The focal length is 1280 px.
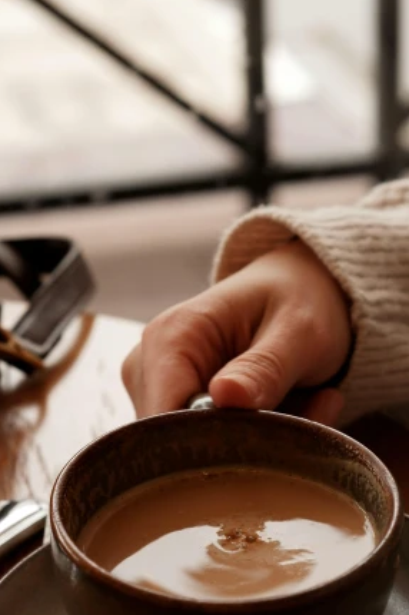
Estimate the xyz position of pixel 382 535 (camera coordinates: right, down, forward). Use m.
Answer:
(0.06, 0.08, 0.46)

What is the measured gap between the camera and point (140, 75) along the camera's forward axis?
6.95ft

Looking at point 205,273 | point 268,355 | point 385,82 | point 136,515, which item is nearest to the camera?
point 136,515

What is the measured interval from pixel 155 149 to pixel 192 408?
203 cm

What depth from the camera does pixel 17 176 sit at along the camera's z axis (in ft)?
8.08

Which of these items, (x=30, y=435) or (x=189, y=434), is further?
(x=30, y=435)

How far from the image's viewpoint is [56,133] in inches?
101

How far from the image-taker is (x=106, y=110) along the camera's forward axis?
8.60 feet

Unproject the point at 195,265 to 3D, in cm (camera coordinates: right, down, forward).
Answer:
(-2, -7, 225)

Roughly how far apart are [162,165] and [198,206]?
0.36ft

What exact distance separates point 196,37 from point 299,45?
21cm

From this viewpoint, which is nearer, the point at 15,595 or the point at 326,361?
the point at 15,595

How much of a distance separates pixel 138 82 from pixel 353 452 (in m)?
1.72

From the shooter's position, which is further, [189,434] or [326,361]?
[326,361]

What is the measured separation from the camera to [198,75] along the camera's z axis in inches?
98.0

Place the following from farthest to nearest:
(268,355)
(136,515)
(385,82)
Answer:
(385,82), (268,355), (136,515)

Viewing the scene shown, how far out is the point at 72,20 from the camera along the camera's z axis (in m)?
2.06

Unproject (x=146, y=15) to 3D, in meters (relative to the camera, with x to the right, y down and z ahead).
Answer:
(-0.11, -0.58, 2.55)

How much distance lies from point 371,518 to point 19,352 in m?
0.33

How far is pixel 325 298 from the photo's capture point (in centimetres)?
70

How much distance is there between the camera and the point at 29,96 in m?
2.62

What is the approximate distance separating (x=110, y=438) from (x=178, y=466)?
1.4 inches

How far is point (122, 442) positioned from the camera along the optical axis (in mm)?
517
